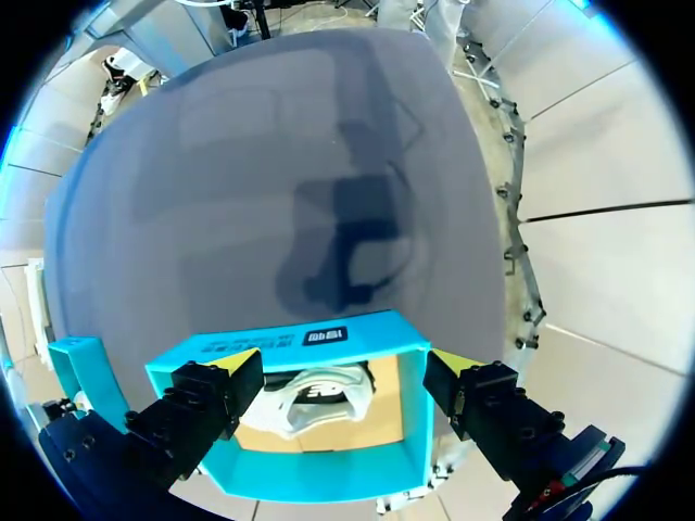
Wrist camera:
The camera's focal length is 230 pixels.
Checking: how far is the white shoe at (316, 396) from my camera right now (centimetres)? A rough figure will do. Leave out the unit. 30
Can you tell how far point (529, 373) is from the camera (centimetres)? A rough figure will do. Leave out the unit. 122
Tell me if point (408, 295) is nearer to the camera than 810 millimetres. yes
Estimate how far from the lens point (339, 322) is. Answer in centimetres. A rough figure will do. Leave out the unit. 33
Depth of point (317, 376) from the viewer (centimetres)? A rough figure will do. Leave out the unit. 27
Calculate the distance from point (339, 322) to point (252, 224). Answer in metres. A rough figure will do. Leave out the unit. 0.21
